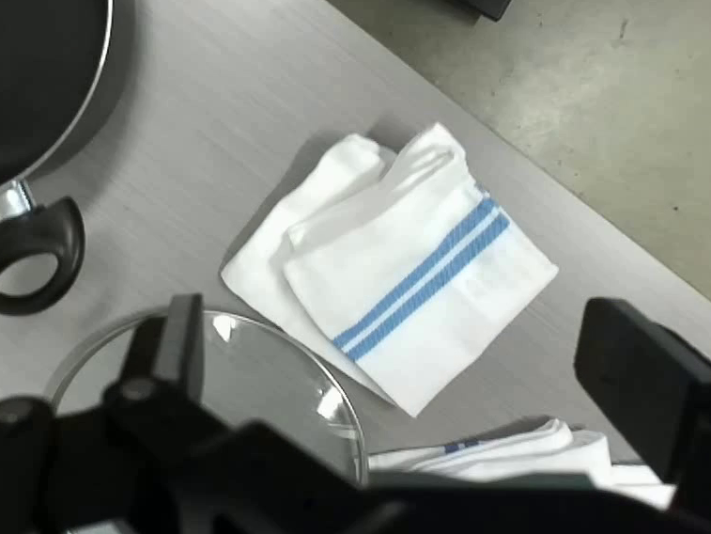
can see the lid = Yes
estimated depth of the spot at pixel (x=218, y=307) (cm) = 49.4
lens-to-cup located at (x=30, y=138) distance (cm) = Not visible
